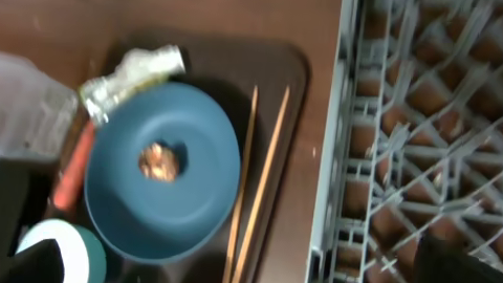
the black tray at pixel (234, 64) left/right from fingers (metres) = 0.01 to the left
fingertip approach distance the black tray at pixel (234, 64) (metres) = 0.37
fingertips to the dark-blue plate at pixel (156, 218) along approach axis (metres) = 0.27
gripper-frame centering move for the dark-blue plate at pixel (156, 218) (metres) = 0.11 to the left and 0.19 down
